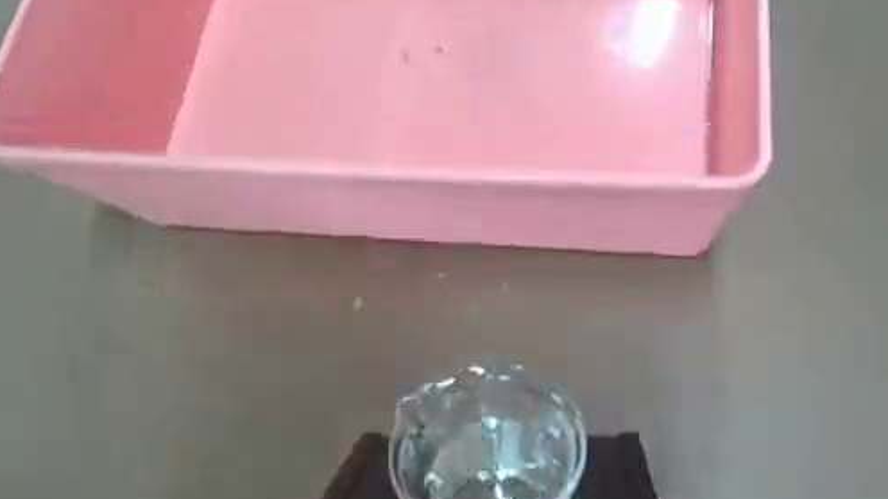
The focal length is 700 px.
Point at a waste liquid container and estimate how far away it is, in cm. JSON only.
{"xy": [448, 197], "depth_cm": 27.5}
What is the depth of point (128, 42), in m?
0.357
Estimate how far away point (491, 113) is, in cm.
37.2
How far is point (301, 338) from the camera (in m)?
0.343
